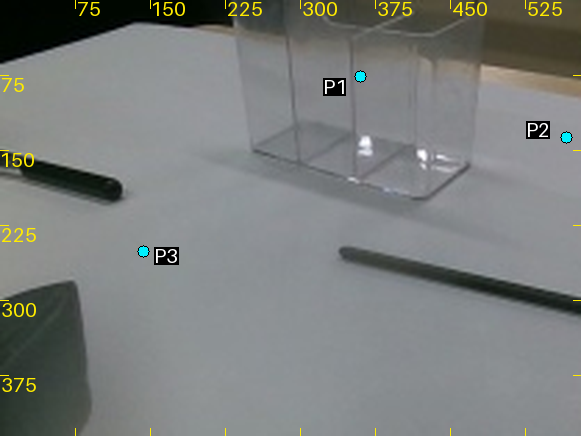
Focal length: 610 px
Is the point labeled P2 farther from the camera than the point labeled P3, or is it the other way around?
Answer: The point labeled P2.
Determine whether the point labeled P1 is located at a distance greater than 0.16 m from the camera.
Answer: Yes.
